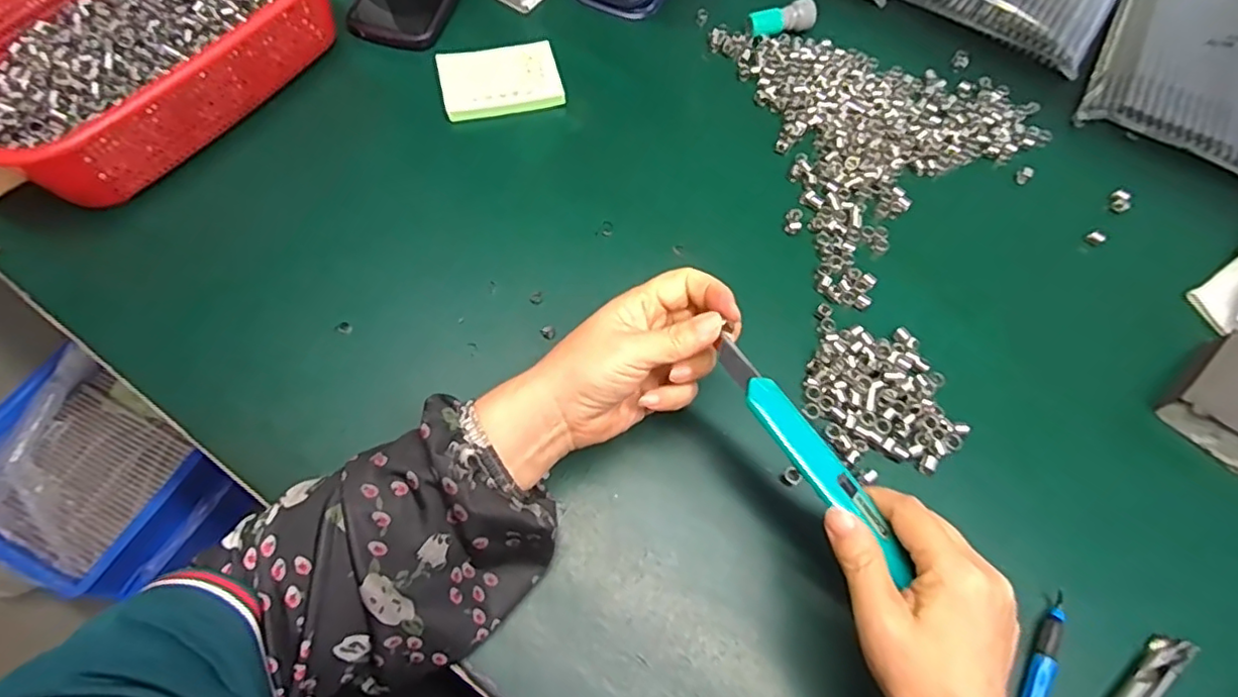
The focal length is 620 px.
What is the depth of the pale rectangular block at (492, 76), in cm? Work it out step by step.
Edge pixels: (440, 89), (559, 73)
True size across the view ≈ 9.9 cm
Size in pixels = sqrt((559 - 440)^2 + (89 - 73)^2) = 120 px
Distance = focal length * true size / size in pixels = 620 * 9.9 / 120 = 51.1 cm
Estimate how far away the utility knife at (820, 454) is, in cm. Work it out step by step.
Edge pixels: (720, 344), (913, 580)
True size across the view ≈ 15.0 cm
Size in pixels = sqrt((913 - 720)^2 + (580 - 344)^2) = 305 px
Distance = focal length * true size / size in pixels = 620 * 15.0 / 305 = 30.5 cm
